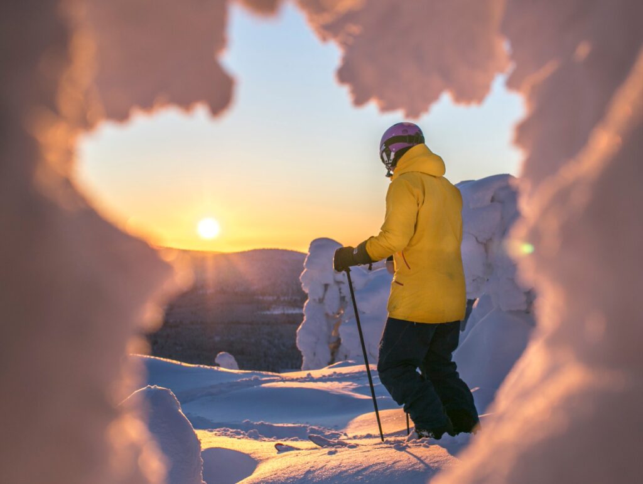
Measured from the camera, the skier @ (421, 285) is 389.4 centimeters away.
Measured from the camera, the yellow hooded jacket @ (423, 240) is 386.8 centimeters away.
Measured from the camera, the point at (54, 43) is 199.7 centimeters away.
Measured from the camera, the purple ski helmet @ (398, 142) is 413.4 centimeters away.
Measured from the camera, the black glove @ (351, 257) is 398.5 centimeters away.
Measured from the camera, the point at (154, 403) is 353.9 centimeters away.
